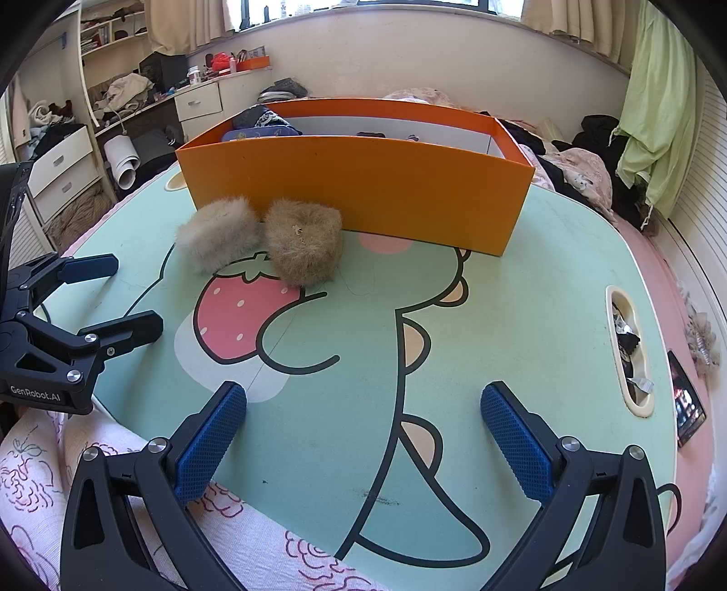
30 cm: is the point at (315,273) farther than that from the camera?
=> No.
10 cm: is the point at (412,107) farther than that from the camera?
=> Yes.
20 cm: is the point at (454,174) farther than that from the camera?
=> No.
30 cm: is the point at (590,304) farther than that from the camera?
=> No.
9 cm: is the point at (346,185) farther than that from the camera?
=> Yes.
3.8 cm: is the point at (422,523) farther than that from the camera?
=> Yes.
